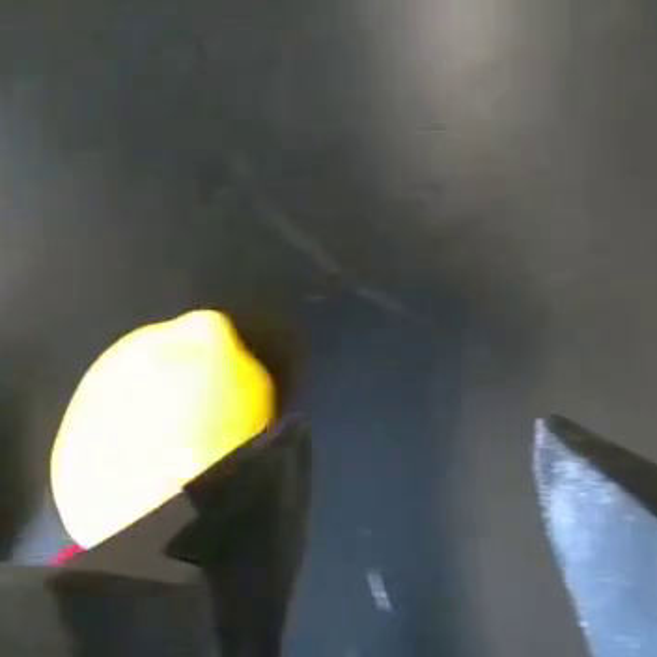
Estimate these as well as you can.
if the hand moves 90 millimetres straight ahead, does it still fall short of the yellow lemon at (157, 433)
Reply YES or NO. NO
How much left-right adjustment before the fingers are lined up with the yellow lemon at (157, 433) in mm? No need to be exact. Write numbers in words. left: sixty-four millimetres
